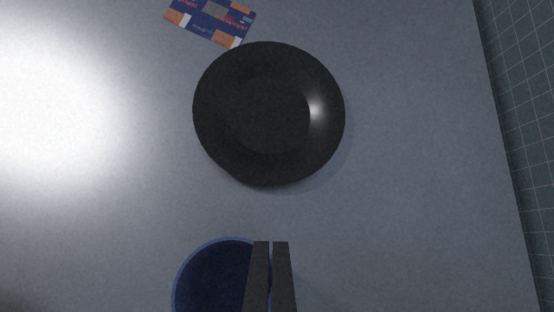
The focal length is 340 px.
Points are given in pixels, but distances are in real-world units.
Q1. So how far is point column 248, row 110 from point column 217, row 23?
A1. 4 inches.

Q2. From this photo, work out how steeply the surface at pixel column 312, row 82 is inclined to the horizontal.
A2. 21°.

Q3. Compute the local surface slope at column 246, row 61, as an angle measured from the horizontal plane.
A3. 18°.

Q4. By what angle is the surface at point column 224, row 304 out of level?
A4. 0°.

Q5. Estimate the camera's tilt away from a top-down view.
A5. 16°.

